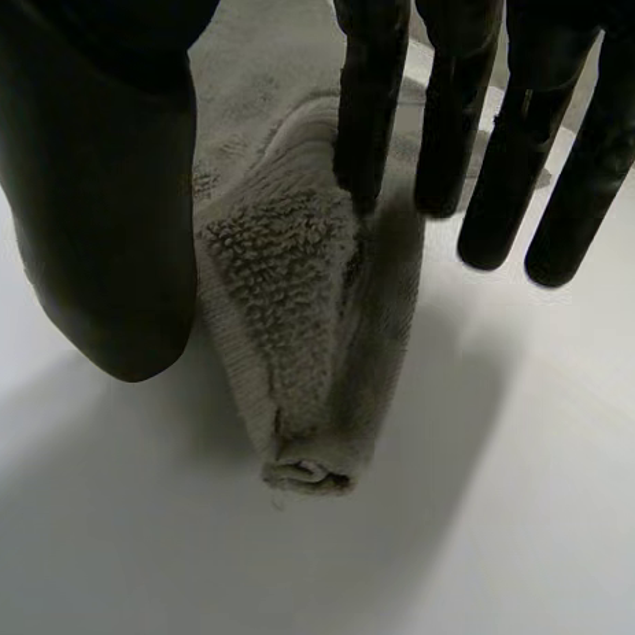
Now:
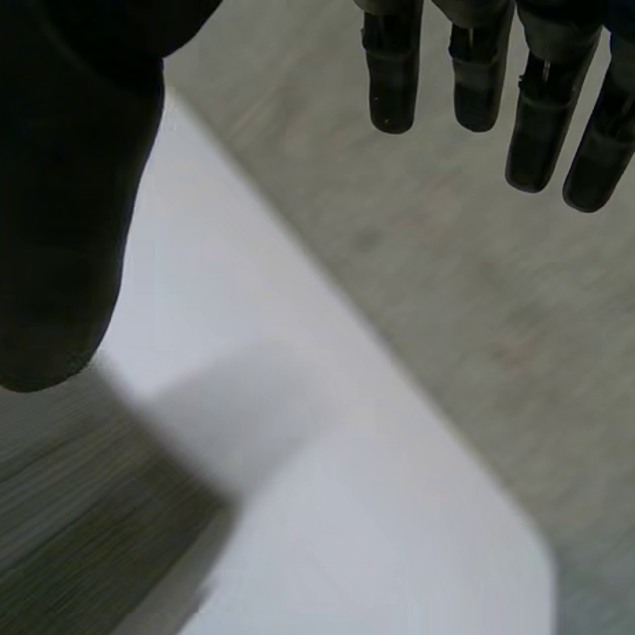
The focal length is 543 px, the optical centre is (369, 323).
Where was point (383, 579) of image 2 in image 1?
out of view
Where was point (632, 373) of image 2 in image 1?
out of view
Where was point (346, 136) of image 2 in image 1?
out of view
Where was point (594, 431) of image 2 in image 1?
out of view
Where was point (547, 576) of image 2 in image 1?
out of view
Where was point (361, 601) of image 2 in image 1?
out of view
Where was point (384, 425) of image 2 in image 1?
out of view
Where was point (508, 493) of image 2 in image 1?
out of view
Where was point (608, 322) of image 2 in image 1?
out of view
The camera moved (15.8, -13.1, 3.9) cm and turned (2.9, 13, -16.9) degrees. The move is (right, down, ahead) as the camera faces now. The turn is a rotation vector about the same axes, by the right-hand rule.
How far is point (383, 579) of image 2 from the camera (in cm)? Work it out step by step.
In image 1: out of view, so can't triangulate
Depth ≈ 40.0 cm
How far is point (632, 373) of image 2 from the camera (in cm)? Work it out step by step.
In image 1: out of view, so can't triangulate
Depth ≈ 57.9 cm
